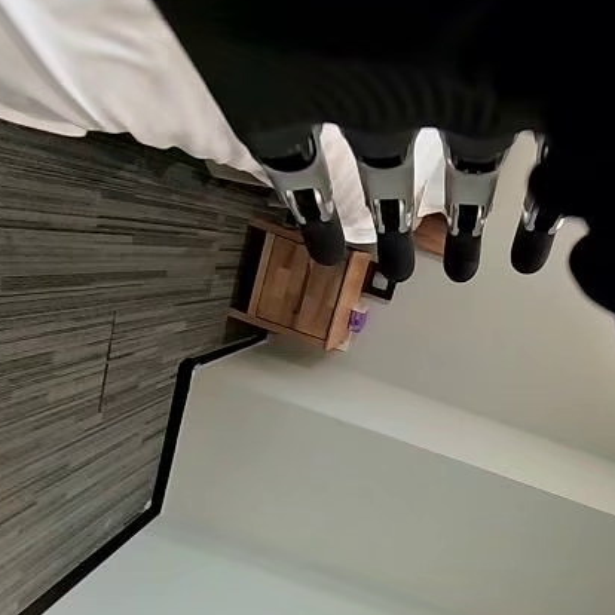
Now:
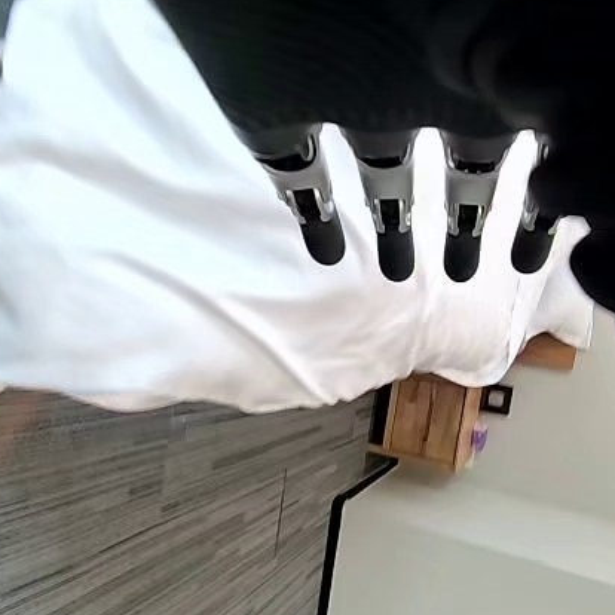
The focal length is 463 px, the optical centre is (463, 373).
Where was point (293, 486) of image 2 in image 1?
[125, 335]
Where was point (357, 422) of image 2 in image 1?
[216, 280]
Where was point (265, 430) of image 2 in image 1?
[82, 255]
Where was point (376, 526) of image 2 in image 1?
[231, 394]
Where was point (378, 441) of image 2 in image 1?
[242, 308]
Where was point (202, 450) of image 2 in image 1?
out of view
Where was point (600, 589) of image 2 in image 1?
[455, 469]
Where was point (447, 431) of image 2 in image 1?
[323, 305]
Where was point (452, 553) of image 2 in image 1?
[313, 428]
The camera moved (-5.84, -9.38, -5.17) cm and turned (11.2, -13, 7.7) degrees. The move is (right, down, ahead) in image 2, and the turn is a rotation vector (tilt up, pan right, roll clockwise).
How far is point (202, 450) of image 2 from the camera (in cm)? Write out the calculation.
In image 1: out of view, so can't triangulate
Estimated depth ≈ 105.9 cm
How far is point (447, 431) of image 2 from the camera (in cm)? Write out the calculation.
In image 1: (323, 305)
Lens distortion: small
Without the rotation = (323, 305) rotated by (-11.2, 13, -7.7) degrees = (431, 409)
Parallax in y = 409 − 431 = -22 px
Pixels from centre = 409 − 373 = 36 px
Depth = (focal length × move down − pixels from centre × move ahead) / parallax = (463 × (-9.38) − 36 × (-5.17)) / (-22) = (-4342.94 − (-186.12)) / (-22) = -4156.82 / (-22) = 188.9 cm
